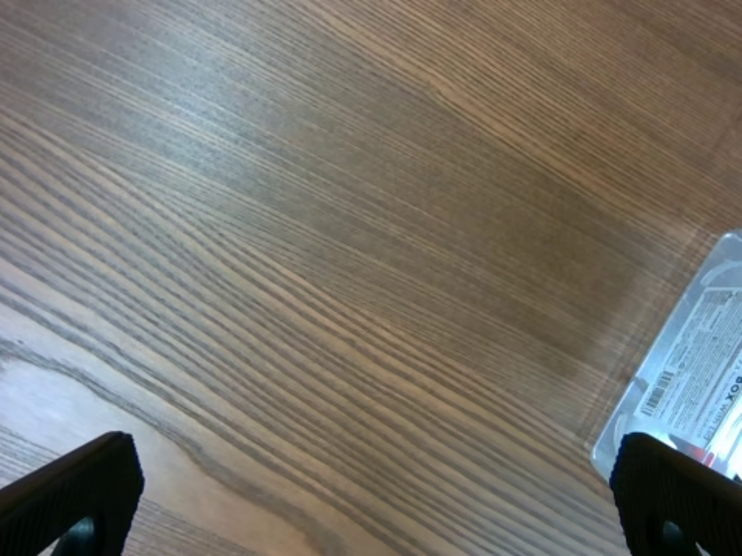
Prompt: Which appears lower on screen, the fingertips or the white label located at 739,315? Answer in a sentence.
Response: The fingertips are lower in the picture.

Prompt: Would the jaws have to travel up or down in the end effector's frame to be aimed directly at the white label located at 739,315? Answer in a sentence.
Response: For pointing at the white label located at 739,315, the required vertical shift in the gripper's own frame is down.

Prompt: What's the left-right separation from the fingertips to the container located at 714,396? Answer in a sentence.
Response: With respect to the gripper tips, the lateral displacement of the container located at 714,396 is 15.1 cm to the right.

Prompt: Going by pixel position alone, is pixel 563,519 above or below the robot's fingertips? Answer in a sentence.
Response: In the photo, pixel 563,519 is below the robot's fingertips.

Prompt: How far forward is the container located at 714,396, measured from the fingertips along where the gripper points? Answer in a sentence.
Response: The fingertips would draw even with the container located at 714,396 after a forward move of 10.8 cm.

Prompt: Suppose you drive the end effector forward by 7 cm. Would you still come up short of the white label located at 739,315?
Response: Yes.

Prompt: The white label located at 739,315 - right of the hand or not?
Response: Yes.

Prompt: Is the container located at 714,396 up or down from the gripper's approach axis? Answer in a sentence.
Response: For pointing at the container located at 714,396, the required vertical shift in the gripper's frame is down.

